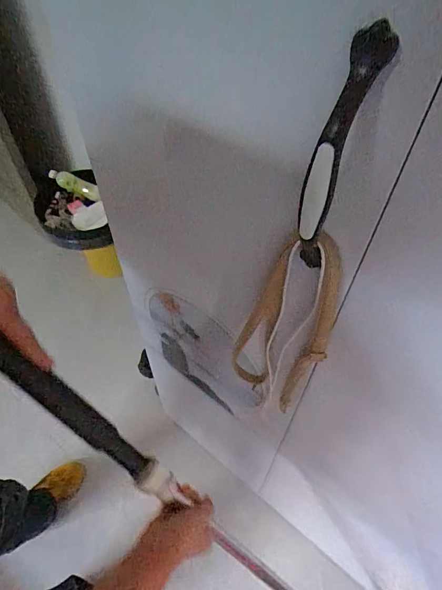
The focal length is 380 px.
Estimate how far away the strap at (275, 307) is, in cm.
46.2
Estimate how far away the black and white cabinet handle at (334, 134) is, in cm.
26.2
